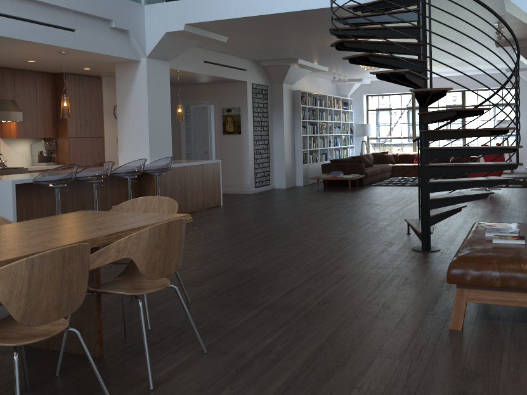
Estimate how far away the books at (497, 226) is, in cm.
473.5
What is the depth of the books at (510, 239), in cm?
415.3
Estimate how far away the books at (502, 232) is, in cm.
442.0
